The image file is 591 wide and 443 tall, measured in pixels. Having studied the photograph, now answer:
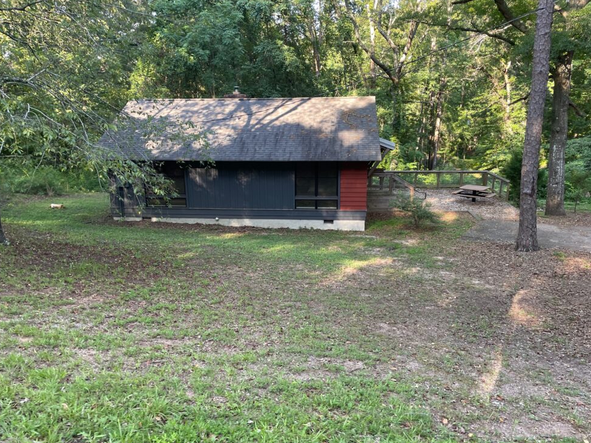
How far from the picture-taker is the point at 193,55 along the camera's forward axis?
24343mm

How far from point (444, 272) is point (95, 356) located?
23.0ft

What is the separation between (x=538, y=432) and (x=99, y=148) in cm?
606

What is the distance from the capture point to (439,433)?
310cm

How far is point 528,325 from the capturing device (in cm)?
560

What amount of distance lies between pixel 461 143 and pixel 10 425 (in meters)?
36.3

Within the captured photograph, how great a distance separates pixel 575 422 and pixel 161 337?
4424mm

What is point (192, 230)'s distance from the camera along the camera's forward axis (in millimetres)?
12950

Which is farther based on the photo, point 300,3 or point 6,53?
point 300,3

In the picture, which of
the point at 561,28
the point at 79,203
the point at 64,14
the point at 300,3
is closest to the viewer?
the point at 64,14

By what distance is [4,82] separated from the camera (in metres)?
5.67

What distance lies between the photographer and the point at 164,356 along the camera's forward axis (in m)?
4.09

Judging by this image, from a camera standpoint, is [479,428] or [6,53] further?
[6,53]

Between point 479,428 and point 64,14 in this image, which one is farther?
point 64,14

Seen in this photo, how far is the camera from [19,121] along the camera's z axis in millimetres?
4353

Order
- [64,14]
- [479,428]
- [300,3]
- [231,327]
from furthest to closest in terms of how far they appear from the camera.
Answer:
[300,3] > [64,14] > [231,327] > [479,428]

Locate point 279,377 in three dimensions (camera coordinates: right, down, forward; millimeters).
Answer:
(-168, 1625, 3830)

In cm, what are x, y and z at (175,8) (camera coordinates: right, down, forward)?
(-757, -1344, 2291)

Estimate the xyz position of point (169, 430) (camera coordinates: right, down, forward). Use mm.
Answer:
(-961, 1591, 2790)

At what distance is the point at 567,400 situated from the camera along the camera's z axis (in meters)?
3.74

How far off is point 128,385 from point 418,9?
85.0 ft

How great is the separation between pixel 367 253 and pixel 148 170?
240 inches

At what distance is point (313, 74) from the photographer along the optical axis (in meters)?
28.5
